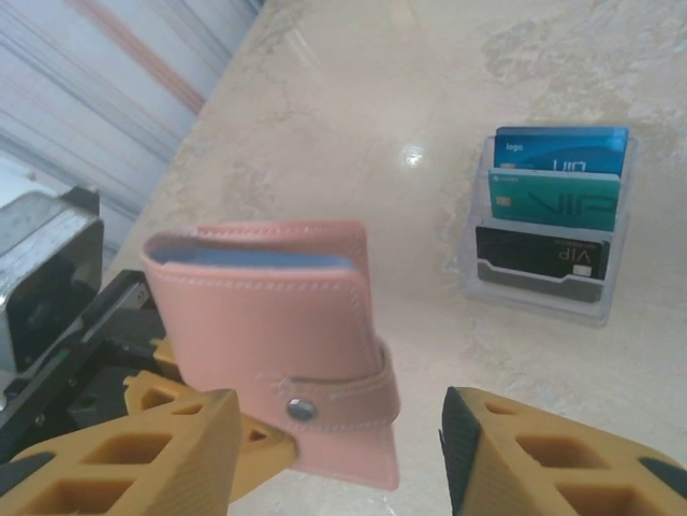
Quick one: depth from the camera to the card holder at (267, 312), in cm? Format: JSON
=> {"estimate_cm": 12.0}
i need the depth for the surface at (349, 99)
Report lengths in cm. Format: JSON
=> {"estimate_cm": 53.6}
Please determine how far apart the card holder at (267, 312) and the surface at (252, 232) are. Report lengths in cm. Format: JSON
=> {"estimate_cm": 3.1}
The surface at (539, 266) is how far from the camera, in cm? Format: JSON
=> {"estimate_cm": 30.9}
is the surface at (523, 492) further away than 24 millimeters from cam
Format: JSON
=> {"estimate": true}
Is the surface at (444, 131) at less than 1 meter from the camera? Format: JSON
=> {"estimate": true}
